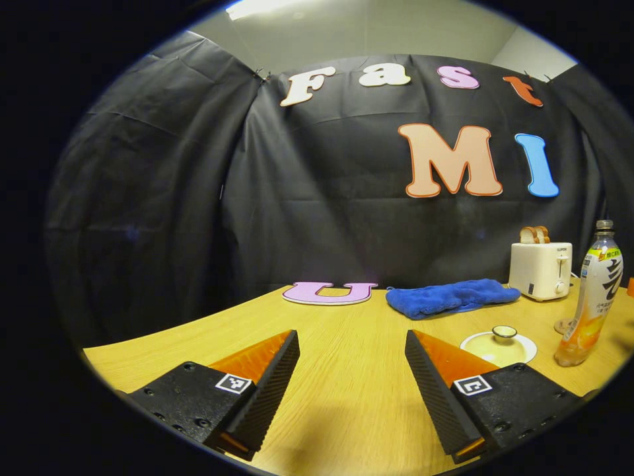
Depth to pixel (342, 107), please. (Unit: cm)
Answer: Around 82.7 cm
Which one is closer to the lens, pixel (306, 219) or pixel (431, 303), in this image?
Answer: Pixel (431, 303)
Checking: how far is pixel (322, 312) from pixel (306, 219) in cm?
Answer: Around 48.7 cm
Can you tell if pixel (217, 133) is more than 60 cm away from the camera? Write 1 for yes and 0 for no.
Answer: 1
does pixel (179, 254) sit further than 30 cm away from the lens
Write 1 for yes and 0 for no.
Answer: 1
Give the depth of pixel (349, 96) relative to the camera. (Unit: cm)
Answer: Around 81.1 cm
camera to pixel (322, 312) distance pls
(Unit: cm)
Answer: Around 51.0 cm
